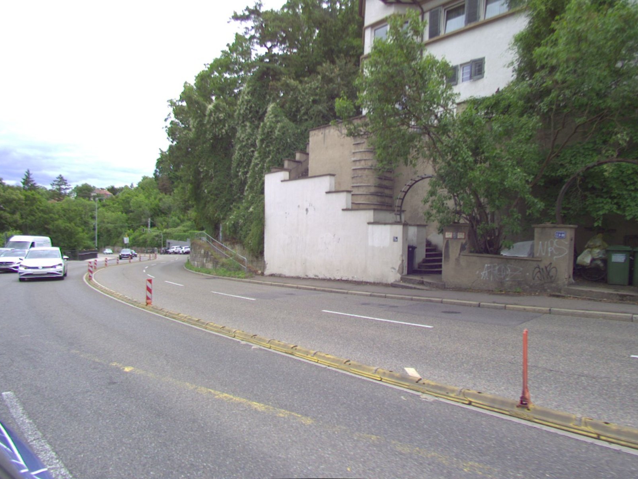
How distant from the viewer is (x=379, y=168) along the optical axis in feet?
57.1

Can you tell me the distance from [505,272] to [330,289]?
5665 millimetres

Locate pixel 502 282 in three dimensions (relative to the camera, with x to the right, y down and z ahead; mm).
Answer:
(5163, 1184, 11141)

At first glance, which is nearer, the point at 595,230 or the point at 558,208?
the point at 558,208

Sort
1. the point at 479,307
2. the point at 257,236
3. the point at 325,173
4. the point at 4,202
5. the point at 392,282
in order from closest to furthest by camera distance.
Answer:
the point at 479,307 → the point at 392,282 → the point at 325,173 → the point at 257,236 → the point at 4,202

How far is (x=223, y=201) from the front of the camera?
2897cm

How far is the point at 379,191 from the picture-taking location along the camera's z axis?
17703 mm

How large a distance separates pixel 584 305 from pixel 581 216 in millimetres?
3501

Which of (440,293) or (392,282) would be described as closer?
(440,293)

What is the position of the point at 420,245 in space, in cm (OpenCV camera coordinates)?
(379, 21, 1477)

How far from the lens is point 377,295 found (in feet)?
40.5

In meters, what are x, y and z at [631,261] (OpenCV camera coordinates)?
(8.40, 0.57, 10.62)

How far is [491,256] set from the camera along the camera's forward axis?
11405 mm

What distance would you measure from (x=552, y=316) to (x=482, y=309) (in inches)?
55.1

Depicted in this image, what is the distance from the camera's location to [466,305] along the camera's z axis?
9824 millimetres

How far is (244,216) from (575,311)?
19297 millimetres

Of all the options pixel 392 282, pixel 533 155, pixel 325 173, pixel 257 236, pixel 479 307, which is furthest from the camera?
pixel 257 236

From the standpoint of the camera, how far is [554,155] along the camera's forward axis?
9.96m

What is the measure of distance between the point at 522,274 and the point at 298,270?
32.9ft

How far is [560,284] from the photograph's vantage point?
10180 millimetres

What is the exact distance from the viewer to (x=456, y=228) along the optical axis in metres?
12.1

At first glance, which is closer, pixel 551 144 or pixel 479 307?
pixel 479 307

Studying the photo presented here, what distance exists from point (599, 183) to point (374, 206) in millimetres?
8763
